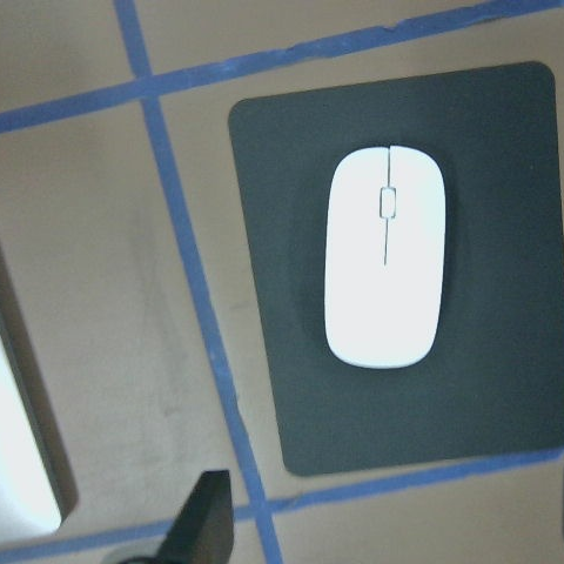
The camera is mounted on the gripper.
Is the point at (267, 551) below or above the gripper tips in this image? below
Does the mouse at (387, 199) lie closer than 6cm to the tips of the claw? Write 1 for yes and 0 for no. 0
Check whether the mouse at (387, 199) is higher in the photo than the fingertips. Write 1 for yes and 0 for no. 1
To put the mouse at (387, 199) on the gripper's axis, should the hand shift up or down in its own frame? up
